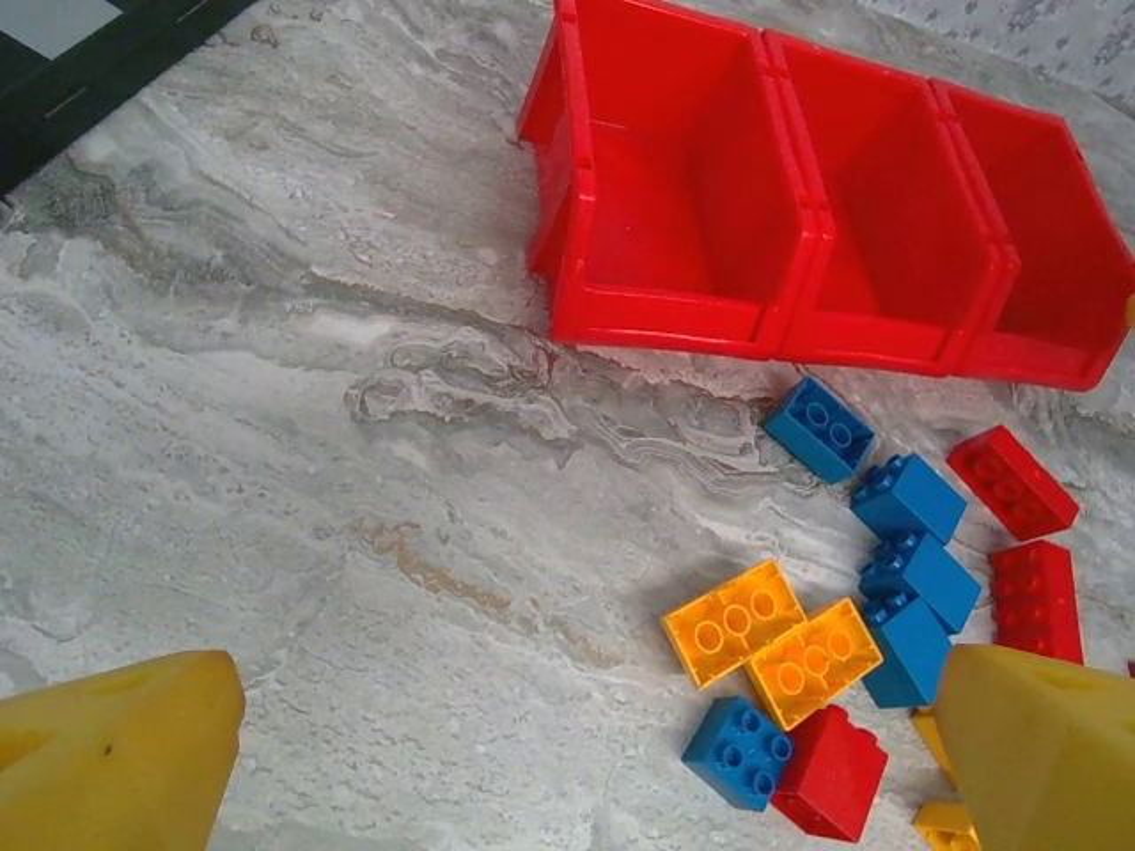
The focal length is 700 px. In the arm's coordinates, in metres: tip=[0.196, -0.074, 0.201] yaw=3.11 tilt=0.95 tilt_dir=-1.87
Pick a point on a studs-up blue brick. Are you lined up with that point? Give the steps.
Studs-up blue brick: at (738, 752)
Spot straight below the gripper: (406, 733)
Gap right in the image ~ 0.127 m
Gap up in the image ~ -0.005 m
Image right, in the arm's axes = (cos(yaw), sin(yaw)) = (cos(3.11), sin(3.11)) = (-1.000, 0.032)
Image up, in the arm's axes = (-sin(yaw), cos(yaw)) = (-0.032, -1.000)
Move = gap right * image right + gap up * image up = 0.127 * (-1.000, 0.032) + (-0.005) * (-0.032, -1.000) = (-0.127, 0.009) m
Goal = tip + move = (0.196, -0.074) + (-0.127, 0.009) = (0.069, -0.065) m
Distance to move = sqrt((-0.127)**2 + 0.009**2) = 0.127 m
Lined up (within 0.02 m)? 0.127 >= 0.02, so no
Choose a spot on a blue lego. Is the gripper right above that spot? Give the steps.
Blue lego: at (900, 497)
Spot straight below the gripper: (406, 733)
Gap right in the image ~ 0.224 m
Gap up in the image ~ 0.110 m
Image right, in the arm's axes = (cos(yaw), sin(yaw)) = (cos(3.11), sin(3.11)) = (-1.000, 0.032)
Image up, in the arm's axes = (-sin(yaw), cos(yaw)) = (-0.032, -1.000)
Move = gap right * image right + gap up * image up = 0.224 * (-1.000, 0.032) + 0.110 * (-0.032, -1.000) = (-0.228, -0.103) m
Goal = tip + move = (0.196, -0.074) + (-0.228, -0.103) = (-0.032, -0.177) m
Distance to move = sqrt((-0.228)**2 + (-0.103)**2) = 0.250 m
Lined up (within 0.02 m)? 0.250 >= 0.02, so no
